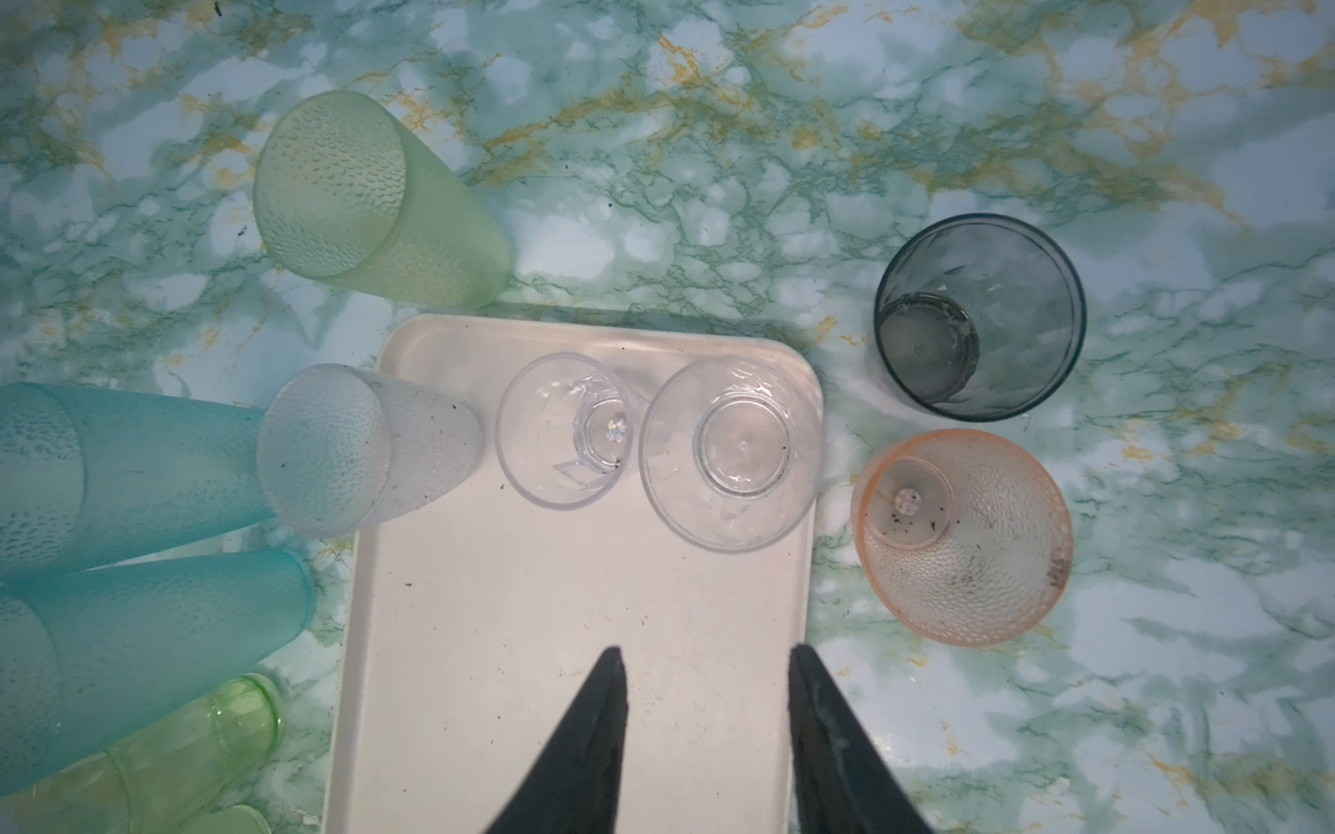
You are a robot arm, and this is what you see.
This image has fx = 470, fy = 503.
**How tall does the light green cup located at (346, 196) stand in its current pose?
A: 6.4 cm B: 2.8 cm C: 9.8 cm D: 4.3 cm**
C

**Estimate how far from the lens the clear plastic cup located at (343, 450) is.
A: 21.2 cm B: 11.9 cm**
A

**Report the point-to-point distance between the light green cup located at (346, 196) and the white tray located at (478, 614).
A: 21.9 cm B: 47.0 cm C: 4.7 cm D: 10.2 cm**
A

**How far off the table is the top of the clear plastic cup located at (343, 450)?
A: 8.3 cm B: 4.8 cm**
A

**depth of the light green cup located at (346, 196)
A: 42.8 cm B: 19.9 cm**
B

